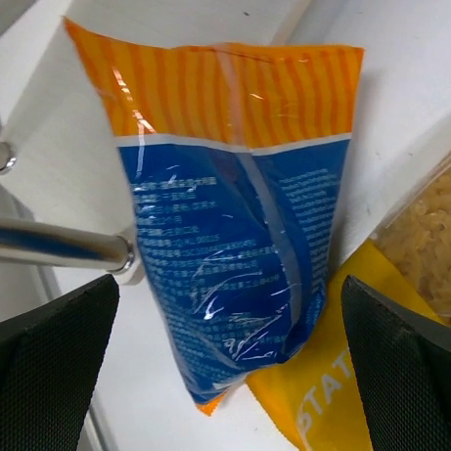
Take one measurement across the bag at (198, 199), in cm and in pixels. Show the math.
Physical span ≈ 20.6 cm
Endpoints: (182, 375), (213, 46)
Span in pixels = √((213 − 182)² + (375 − 46)²) = 330 px
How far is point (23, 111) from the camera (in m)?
0.34
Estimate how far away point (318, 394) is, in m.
0.22
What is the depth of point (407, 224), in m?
0.22
